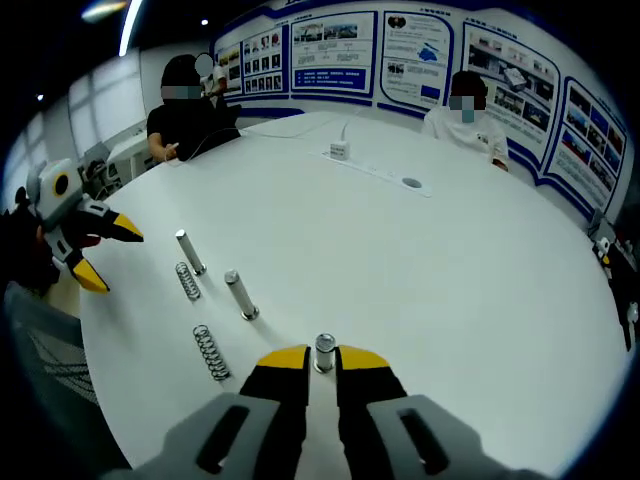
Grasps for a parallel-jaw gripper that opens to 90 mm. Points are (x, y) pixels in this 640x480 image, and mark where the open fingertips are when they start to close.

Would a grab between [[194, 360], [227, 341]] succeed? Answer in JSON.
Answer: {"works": true}

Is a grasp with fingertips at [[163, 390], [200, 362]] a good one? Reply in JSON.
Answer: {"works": false, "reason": "misses"}

